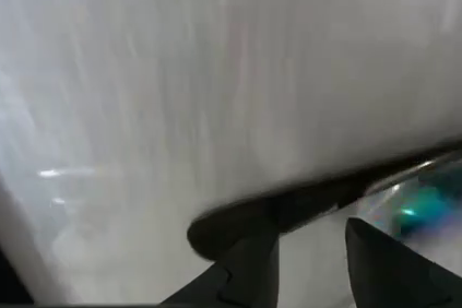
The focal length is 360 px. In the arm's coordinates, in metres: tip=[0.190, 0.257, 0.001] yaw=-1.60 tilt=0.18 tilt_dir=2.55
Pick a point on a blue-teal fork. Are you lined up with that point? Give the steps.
Blue-teal fork: pixel (426, 206)
Spot straight below the gripper: (314, 228)
Gap right in the image ~ 0.033 m
Gap up in the image ~ 0.009 m
Image right, in the arm's axes = (cos(yaw), sin(yaw)) = (cos(-1.60), sin(-1.60)) = (-0.029, -1.000)
Image up, in the arm's axes = (-sin(yaw), cos(yaw)) = (1.000, -0.029)
Move = gap right * image right + gap up * image up = 0.033 * (-0.029, -1.000) + 0.009 * (1.000, -0.029) = (0.008, -0.033) m
Goal = tip + move = (0.190, 0.257) + (0.008, -0.033) = (0.198, 0.224) m
Length of the move = sqrt(0.008**2 + (-0.033)**2) = 0.034 m
Lined up (within 0.02 m)? 0.034 >= 0.02, so no
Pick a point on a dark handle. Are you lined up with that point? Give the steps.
Dark handle: pixel (256, 213)
Spot straight below the gripper: (314, 228)
Gap right in the image ~ -0.018 m
Gap up in the image ~ 0.006 m
Image right, in the arm's axes = (cos(yaw), sin(yaw)) = (cos(-1.60), sin(-1.60)) = (-0.029, -1.000)
Image up, in the arm's axes = (-sin(yaw), cos(yaw)) = (1.000, -0.029)
Move = gap right * image right + gap up * image up = -0.018 * (-0.029, -1.000) + 0.006 * (1.000, -0.029) = (0.007, 0.018) m
Goal = tip + move = (0.190, 0.257) + (0.007, 0.018) = (0.197, 0.275) m
Length of the move = sqrt(0.007**2 + 0.018**2) = 0.019 m
Lined up (within 0.02 m)? 0.019 < 0.02, so yes
